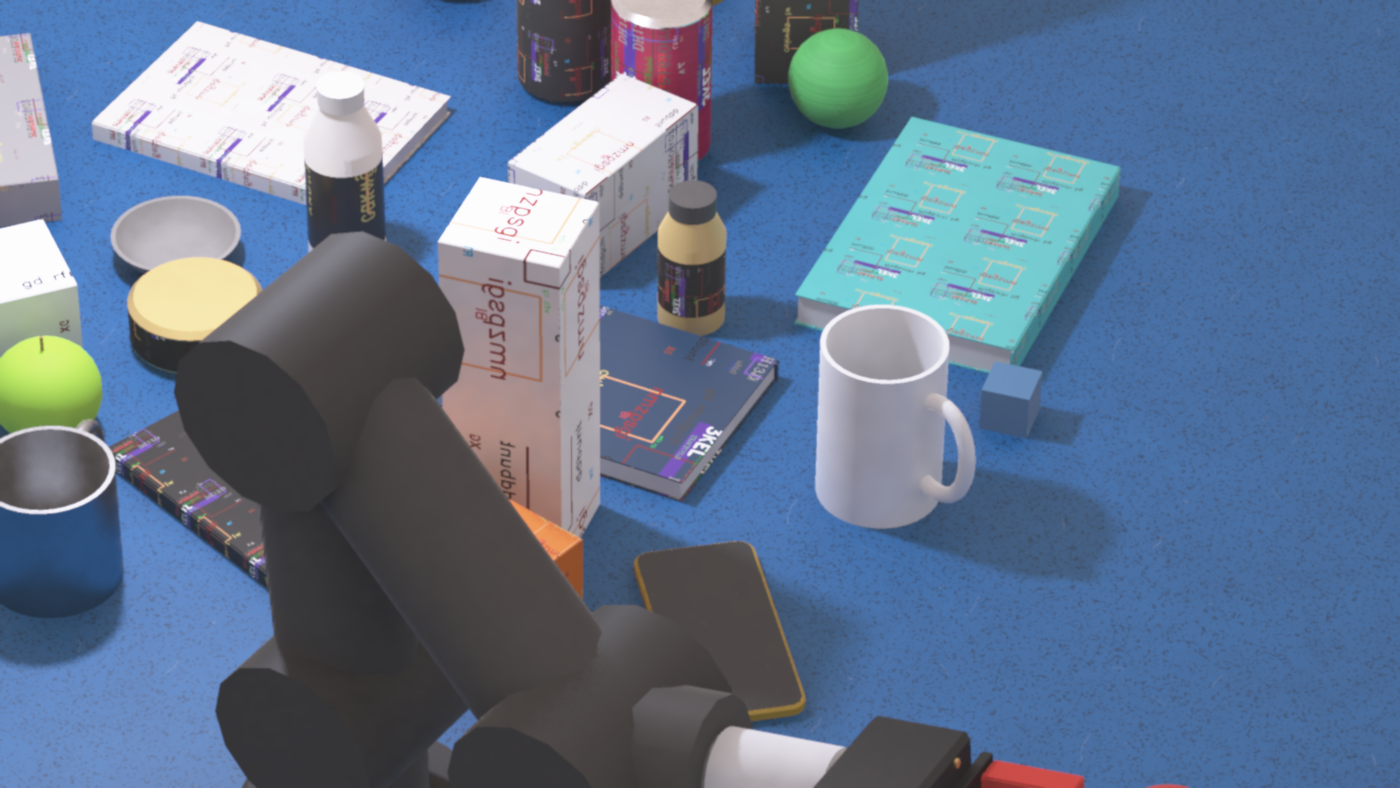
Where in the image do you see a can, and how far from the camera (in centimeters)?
(184, 306), 288.5 centimeters

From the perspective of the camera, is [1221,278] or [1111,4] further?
[1111,4]

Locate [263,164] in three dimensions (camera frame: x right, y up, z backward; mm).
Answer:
(-287, 151, -3042)

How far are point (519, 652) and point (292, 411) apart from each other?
0.165m

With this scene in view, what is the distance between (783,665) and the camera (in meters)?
2.668

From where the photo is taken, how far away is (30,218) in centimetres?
300.7

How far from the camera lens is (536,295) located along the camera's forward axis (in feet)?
8.601

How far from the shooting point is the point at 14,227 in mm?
2891

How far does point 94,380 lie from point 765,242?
463mm

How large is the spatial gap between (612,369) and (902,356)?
0.196 meters

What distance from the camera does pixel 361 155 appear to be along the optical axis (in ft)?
9.563

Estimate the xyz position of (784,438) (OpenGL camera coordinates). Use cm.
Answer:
(5.2, -2.7, -284.5)

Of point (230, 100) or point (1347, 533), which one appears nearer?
point (1347, 533)

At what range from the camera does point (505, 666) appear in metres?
2.295

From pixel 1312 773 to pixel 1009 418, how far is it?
0.342 metres

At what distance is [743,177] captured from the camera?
10.044 feet

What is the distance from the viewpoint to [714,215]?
2.885 meters
